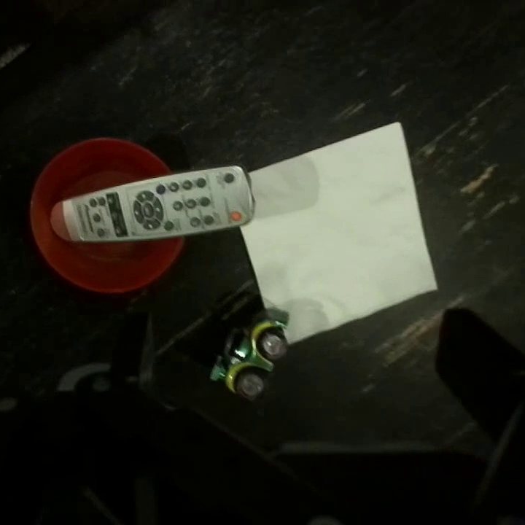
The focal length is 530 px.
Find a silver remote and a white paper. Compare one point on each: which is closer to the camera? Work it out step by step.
Silver remote: at (165, 208), depth ~ 40.4 cm
White paper: at (346, 225), depth ~ 49.6 cm
Depths: 40.4 < 49.6
Answer: silver remote
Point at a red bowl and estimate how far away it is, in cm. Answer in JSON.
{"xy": [106, 274], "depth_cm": 44.5}
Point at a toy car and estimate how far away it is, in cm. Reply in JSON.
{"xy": [251, 356], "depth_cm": 45.4}
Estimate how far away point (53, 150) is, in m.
0.44
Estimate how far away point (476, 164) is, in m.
0.51
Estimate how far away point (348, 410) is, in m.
0.55
